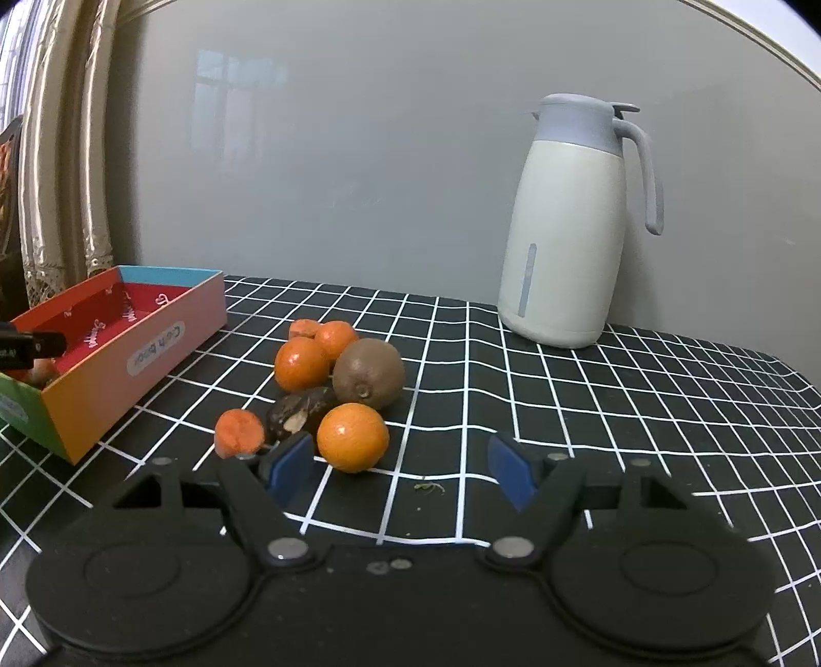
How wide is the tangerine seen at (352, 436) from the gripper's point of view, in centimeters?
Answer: Around 3.8 cm, I'd say.
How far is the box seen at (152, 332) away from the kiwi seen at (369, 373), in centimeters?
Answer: About 17.7 cm apart.
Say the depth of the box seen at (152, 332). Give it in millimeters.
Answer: About 255 mm.
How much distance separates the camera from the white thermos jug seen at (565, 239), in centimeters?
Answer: It's roughly 34.0 cm from the lens.
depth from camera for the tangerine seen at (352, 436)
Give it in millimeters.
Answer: I'd estimate 199 mm.
